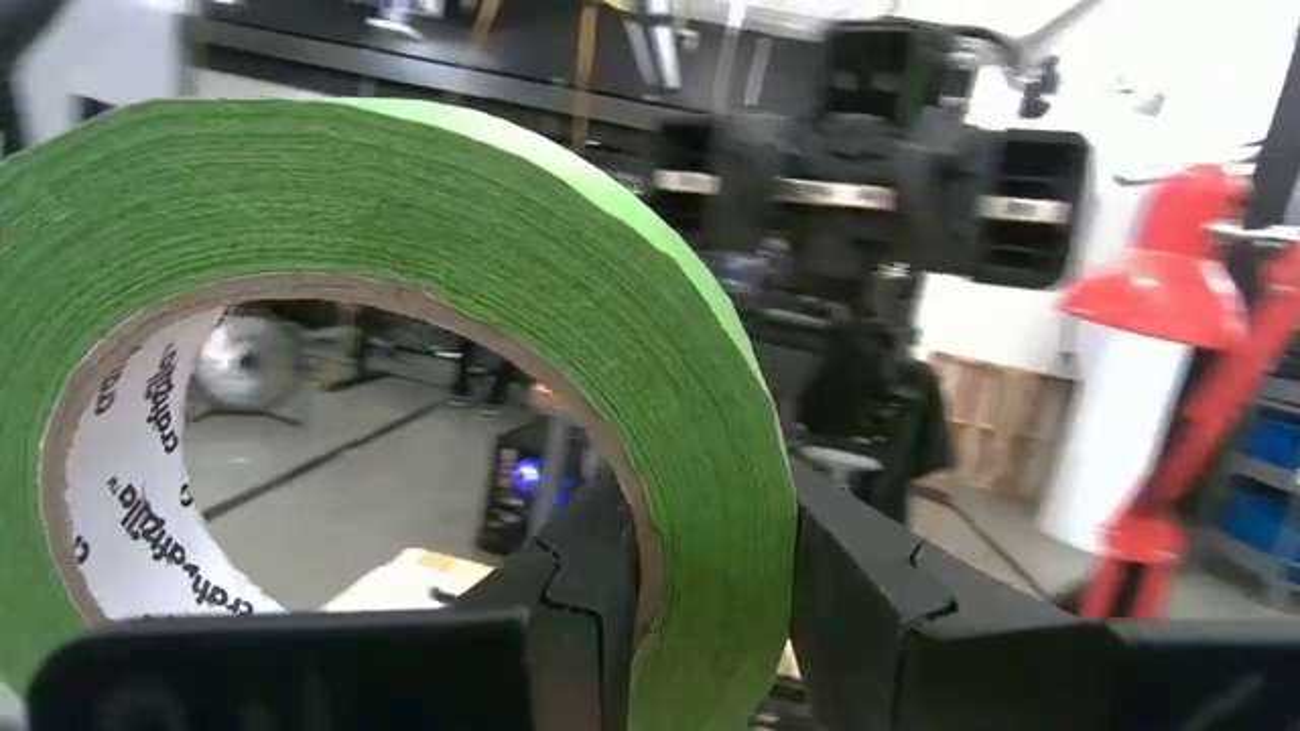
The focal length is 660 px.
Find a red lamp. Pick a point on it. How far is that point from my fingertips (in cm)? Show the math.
Where the fingertips would meet: at (715, 486), depth ≈ 11.0 cm
Red lamp: at (1162, 295), depth ≈ 49.6 cm
Ahead = object depth − fingertip depth = 49.6 − 11.0 = 38.6 cm
Right of the fingertips ≈ 37.8 cm
Down from the fingertips ≈ -7.7 cm
Total distance = √(ahead² + right² + down²) = √(38.6² + 37.8² + (-7.7)²) = 54.6 cm
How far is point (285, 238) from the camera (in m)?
0.077
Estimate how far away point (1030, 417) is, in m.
4.883
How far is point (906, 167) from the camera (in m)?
0.224
